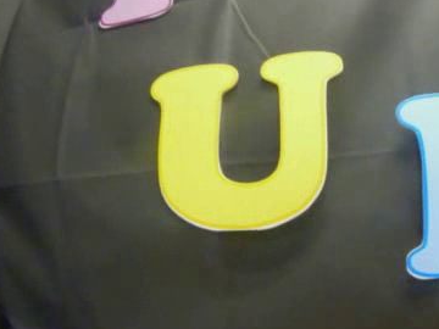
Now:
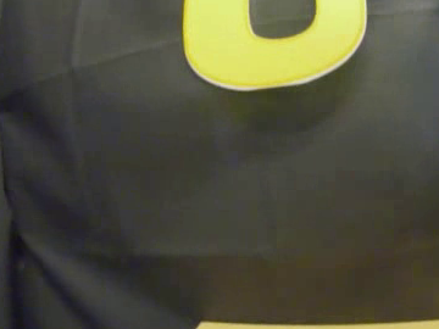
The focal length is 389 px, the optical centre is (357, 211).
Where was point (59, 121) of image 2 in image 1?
[45, 223]
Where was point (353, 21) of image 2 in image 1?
[313, 169]
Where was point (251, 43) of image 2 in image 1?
[220, 183]
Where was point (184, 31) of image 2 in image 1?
[159, 161]
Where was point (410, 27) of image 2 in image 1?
[370, 170]
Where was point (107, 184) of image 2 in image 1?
[89, 292]
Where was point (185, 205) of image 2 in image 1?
[159, 322]
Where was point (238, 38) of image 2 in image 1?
[208, 177]
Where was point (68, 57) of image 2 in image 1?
[55, 162]
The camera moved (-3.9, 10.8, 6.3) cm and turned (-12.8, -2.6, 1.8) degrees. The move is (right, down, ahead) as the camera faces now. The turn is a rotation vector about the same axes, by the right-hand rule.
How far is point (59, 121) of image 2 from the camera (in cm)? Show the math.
Same point in image 1: (45, 223)
Lens distortion: too large to triangulate
Depth by eye ≈ 57.9 cm
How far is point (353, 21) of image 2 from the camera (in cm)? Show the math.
Same point in image 1: (313, 169)
Lens distortion: too large to triangulate
Depth by eye ≈ 52.4 cm
